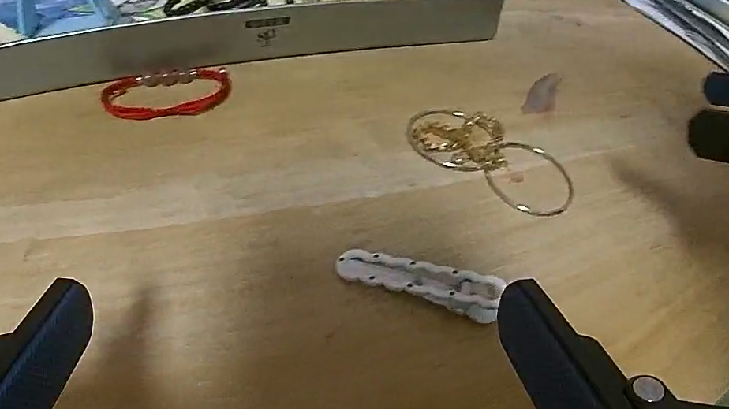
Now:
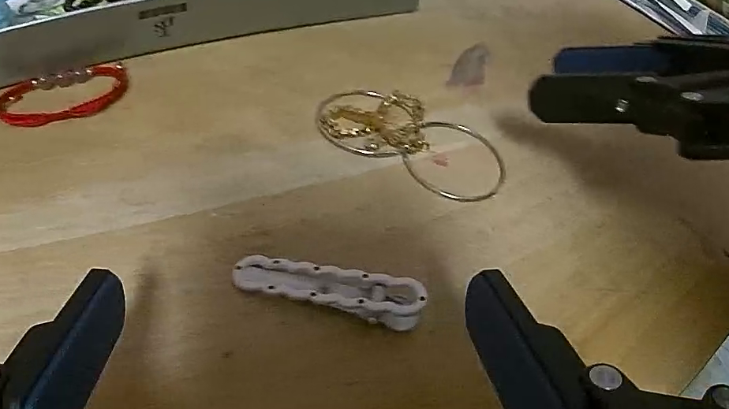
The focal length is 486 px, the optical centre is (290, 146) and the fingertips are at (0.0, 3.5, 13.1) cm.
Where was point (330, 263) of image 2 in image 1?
[425, 259]
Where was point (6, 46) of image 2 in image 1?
[111, 43]
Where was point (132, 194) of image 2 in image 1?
[237, 187]
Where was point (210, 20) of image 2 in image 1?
[309, 35]
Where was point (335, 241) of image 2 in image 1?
[425, 242]
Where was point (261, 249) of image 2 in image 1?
[360, 244]
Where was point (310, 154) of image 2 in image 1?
[402, 163]
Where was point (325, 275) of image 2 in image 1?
[419, 270]
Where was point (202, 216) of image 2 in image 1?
[305, 211]
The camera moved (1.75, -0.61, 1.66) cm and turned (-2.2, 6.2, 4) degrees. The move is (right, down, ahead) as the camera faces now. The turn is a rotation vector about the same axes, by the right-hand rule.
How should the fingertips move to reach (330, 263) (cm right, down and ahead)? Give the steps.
Same point in image 1: (425, 259)
Lens distortion: too large to triangulate
Depth by eye ≈ 15.1 cm
Right of the camera = (x - centre x) × depth / focal length = (330 - 290) × 15.1 / 486 = 1.2 cm
Down from the camera = (y - centre y) × depth / focal length = (263 - 146) × 15.1 / 486 = 3.6 cm
Offset = (right, down, depth) - fingertips = (1.2, 3.6, 15.1) - (0.0, 3.5, 13.1) = (1.2, 0.1, 2.0) cm
Would the fingertips close on that exact spot? no
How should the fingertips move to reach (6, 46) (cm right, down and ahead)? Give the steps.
Same point in image 1: (111, 43)
Lens distortion: too large to triangulate
Depth by eye ≈ 19.3 cm
Right of the camera ≈ -13.1 cm
Down from the camera ≈ -4.6 cm
Offset = (right, down, depth) - fingertips = (-13.1, -4.6, 19.3) - (0.0, 3.5, 13.1) = (-13.1, -8.1, 6.2) cm
Would the fingertips close on that exact spot? no
